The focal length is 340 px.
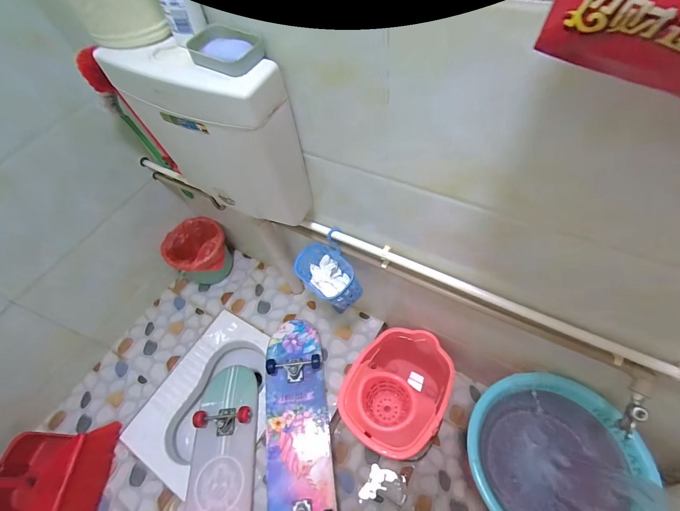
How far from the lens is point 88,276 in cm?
118.3

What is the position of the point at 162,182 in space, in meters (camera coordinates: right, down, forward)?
(-0.645, -0.263, 1.221)

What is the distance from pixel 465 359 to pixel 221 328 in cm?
91.7

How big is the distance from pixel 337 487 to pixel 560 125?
119.7cm

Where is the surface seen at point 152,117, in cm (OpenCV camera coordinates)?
(-36.3, -26.7, 65.2)

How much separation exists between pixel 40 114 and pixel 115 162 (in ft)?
0.811

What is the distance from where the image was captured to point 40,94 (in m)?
0.855

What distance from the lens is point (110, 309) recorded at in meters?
1.322

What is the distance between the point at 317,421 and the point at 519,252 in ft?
2.644

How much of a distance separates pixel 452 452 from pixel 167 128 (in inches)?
49.66

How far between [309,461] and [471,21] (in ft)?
3.725

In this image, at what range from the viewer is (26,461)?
1.053 meters

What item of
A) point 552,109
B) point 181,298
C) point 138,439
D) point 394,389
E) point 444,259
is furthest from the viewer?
point 181,298

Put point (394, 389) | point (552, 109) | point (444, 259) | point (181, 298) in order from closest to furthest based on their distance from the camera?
point (552, 109), point (444, 259), point (394, 389), point (181, 298)

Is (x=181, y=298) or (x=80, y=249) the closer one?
(x=80, y=249)

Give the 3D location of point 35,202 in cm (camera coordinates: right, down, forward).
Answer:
(-80.3, -13.9, 88.6)

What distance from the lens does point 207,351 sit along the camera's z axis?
1.265 meters

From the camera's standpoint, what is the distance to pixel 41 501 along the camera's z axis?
2.980ft

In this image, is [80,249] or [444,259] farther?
[80,249]

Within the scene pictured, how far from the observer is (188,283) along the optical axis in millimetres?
1472

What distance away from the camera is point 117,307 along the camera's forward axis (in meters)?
1.339

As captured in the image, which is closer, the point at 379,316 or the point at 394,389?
the point at 394,389

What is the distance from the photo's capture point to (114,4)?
53.0cm
